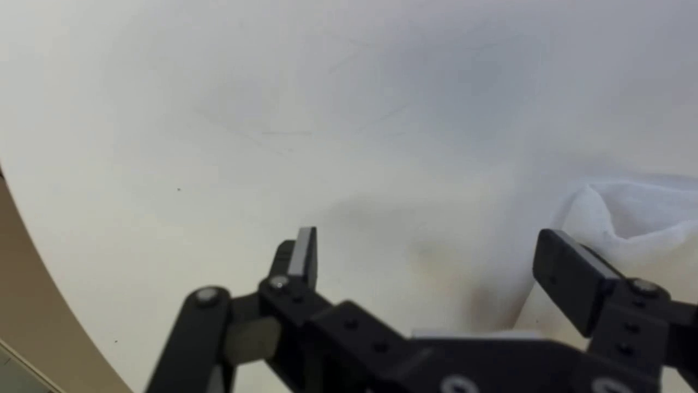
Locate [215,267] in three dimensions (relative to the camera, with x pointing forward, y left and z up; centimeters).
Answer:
(24.1, 8.2, -4.3)

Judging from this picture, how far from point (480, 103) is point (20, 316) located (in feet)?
4.919

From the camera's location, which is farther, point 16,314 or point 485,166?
point 16,314

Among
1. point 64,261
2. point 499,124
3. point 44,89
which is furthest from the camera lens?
point 64,261

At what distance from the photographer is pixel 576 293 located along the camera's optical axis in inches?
5.26

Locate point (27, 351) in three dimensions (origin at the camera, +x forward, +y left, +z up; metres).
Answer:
(1.170, 0.944, -0.452)

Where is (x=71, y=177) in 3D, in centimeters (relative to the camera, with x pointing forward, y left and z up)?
(22.2, 15.4, 1.1)

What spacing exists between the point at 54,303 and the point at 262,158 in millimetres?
1454

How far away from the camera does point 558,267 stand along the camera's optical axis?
0.476 feet

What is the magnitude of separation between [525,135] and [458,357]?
11.8 cm

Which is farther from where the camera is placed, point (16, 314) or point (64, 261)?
point (16, 314)

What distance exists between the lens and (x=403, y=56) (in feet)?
0.538

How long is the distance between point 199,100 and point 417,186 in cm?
11.1

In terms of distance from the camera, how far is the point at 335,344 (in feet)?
0.283

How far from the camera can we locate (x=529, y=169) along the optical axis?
0.181 m

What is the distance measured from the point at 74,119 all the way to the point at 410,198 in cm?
17.4

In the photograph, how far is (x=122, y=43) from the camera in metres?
0.179

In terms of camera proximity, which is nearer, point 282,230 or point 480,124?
point 480,124

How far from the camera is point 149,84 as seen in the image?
18.7 cm

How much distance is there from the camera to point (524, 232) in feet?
0.652

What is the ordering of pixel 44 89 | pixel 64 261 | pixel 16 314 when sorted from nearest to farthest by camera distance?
pixel 44 89
pixel 64 261
pixel 16 314

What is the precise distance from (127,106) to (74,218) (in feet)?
0.294

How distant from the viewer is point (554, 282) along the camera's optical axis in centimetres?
14.8
